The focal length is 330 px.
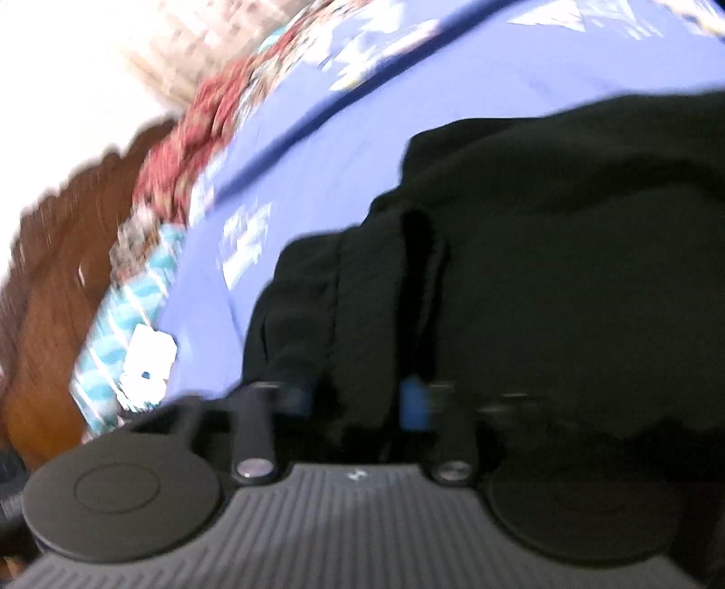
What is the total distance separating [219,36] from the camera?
3.562 ft

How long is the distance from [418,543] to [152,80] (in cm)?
187.7

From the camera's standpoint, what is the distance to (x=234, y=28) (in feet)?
3.444

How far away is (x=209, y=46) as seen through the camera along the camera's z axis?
3.706ft

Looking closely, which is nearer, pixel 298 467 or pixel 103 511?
pixel 103 511

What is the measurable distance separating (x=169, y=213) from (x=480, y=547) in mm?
959

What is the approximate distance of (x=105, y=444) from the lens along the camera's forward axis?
0.054 m

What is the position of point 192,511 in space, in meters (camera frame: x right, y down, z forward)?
(-0.026, 0.037, 0.043)

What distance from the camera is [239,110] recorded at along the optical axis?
2.350 feet

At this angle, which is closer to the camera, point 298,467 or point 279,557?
point 279,557

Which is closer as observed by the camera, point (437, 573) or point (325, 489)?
point (437, 573)

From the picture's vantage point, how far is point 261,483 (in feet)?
0.180

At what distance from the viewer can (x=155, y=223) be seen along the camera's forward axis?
2.633 ft

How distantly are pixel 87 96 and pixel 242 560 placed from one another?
1716 mm

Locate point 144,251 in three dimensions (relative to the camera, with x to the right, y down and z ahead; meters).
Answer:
(-0.531, -0.101, 0.770)

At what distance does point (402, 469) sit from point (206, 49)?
5.573 ft

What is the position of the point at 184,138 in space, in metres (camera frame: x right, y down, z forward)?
(-0.478, -0.446, 0.837)

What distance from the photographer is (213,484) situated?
0.051 meters

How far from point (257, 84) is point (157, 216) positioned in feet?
1.454

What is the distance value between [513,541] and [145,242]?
94.6 cm

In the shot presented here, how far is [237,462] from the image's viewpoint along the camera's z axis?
0.196 feet
